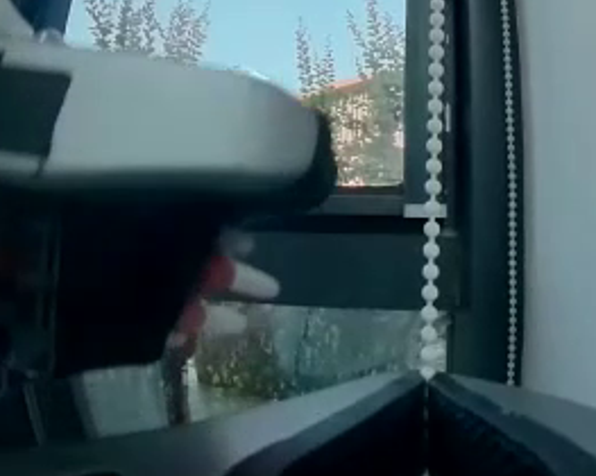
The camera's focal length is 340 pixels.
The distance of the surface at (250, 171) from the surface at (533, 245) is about 171 mm.
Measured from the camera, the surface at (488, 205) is 185 mm away.
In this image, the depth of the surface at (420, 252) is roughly 252 mm.
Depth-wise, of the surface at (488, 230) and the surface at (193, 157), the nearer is the surface at (193, 157).
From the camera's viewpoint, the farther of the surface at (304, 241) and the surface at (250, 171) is the surface at (304, 241).
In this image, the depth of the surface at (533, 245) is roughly 167 mm.
